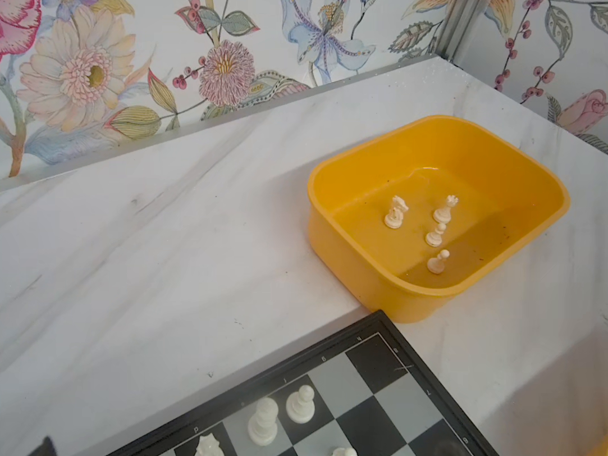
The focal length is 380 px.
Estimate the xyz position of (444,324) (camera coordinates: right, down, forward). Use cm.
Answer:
(12.4, 8.3, 36.3)

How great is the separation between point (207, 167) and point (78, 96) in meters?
0.167

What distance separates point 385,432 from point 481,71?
2.305 ft

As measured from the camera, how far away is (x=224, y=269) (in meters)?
0.356

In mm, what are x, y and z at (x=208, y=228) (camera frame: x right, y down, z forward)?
(-102, 1, 386)

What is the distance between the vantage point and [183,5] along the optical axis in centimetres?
44.4

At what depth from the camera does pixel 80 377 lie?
10.43 inches

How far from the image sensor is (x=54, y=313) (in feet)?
0.961

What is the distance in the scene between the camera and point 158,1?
421 millimetres

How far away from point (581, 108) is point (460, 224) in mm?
388

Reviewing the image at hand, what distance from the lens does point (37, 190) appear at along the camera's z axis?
0.376 metres

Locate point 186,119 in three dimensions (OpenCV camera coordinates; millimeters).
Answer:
(-168, -143, 525)

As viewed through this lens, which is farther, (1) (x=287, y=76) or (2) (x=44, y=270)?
(1) (x=287, y=76)

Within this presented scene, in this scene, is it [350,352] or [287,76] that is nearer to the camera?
[350,352]

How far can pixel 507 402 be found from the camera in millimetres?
324

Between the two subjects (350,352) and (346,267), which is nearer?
(350,352)

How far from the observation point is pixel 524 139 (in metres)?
0.596

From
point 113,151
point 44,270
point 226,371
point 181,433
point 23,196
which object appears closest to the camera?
point 181,433

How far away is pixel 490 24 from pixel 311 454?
752 millimetres

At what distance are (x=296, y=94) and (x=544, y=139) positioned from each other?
14.17 inches

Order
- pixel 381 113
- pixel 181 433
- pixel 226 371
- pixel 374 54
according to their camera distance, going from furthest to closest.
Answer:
pixel 374 54 → pixel 381 113 → pixel 226 371 → pixel 181 433

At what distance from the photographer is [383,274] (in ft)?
0.987

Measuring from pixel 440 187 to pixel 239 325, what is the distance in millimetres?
299
